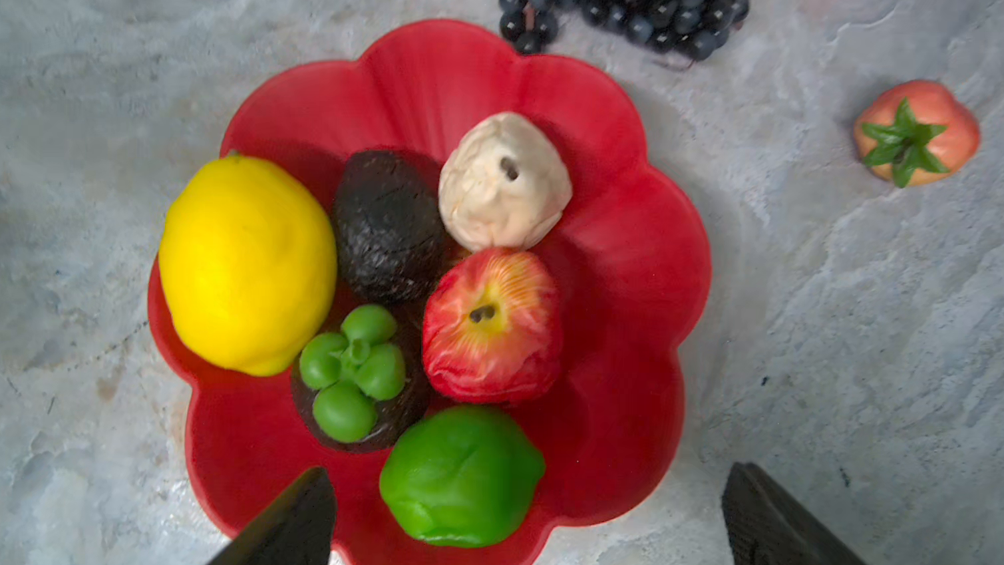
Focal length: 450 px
I'm wondering how far the loose red fruit at column 917, row 130 is from the table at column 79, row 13. 529 mm
what depth is the lime at 172 mm
Can you estimate how far the lime at column 460, row 476 is from the fruit bowl at column 632, row 254? 134 mm
Set the gripper width for the lime: how wide is it? 60 mm
